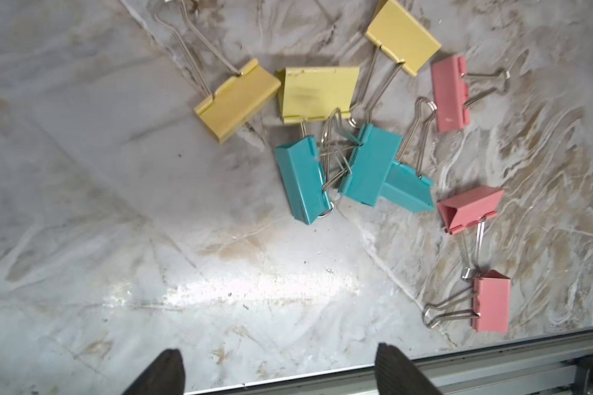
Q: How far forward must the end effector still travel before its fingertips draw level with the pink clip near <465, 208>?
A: 13.9 centimetres
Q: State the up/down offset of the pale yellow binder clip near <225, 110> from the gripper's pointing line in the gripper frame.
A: Up 5.9 centimetres
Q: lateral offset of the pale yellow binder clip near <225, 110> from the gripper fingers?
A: Left 3.4 centimetres
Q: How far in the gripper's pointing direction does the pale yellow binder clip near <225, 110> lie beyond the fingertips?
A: 11.5 centimetres
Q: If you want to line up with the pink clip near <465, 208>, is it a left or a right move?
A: Right
